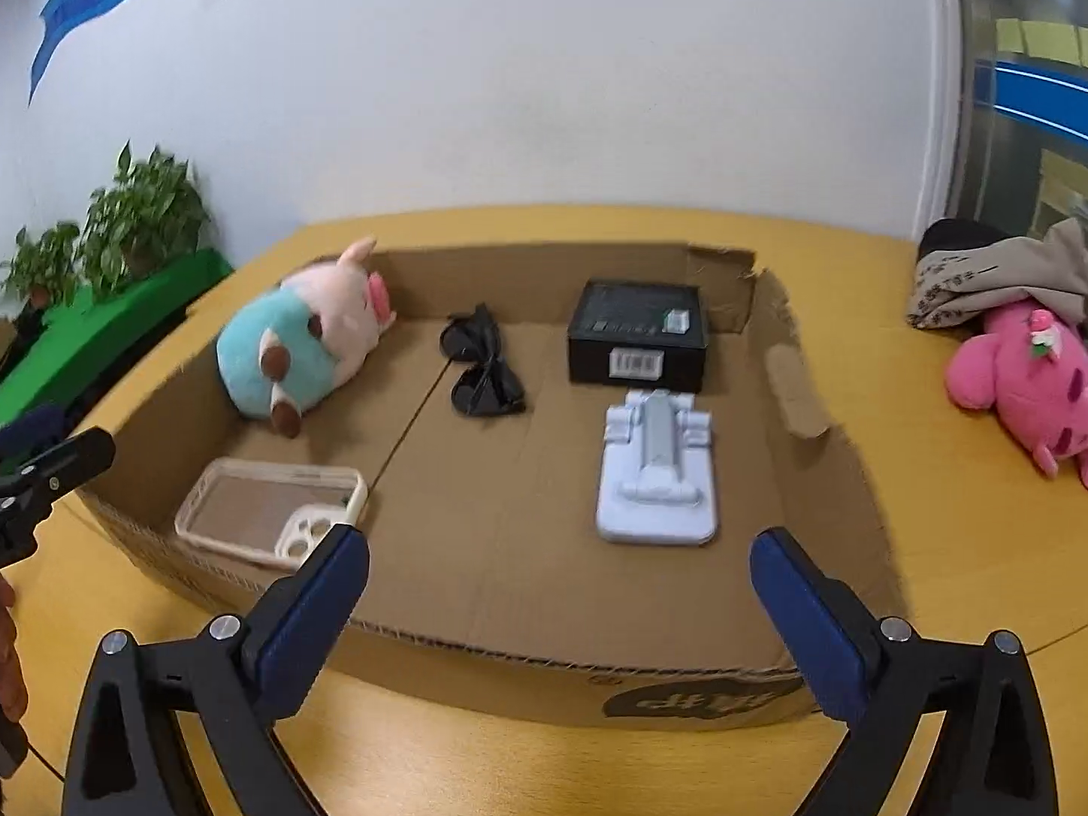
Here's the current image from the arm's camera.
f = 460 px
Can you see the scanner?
No
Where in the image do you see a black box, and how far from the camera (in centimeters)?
639,340, 31.8 cm
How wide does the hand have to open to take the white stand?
It measures about 6.8 cm.
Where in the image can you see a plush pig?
304,340
